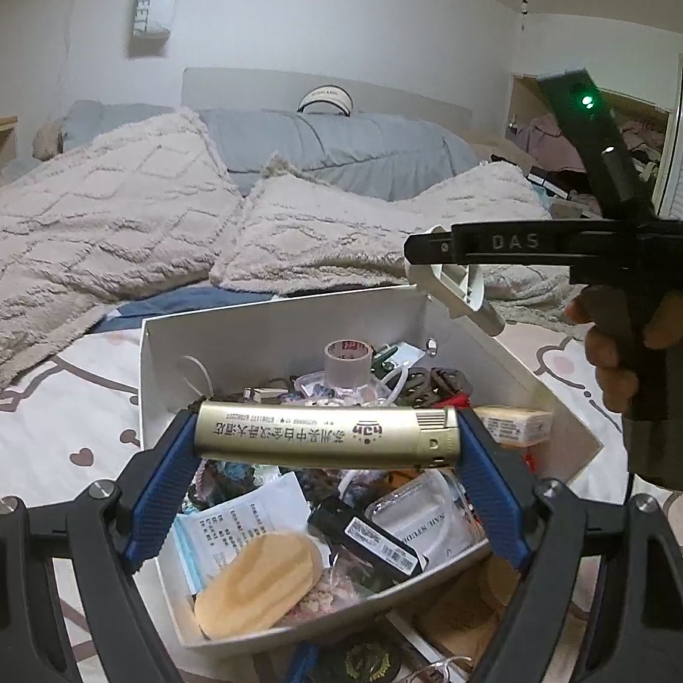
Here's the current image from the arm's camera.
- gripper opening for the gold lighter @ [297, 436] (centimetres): 1.8
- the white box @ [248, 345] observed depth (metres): 0.348
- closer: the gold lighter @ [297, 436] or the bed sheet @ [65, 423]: gold lighter
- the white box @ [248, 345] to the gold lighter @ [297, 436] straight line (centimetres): 25.4
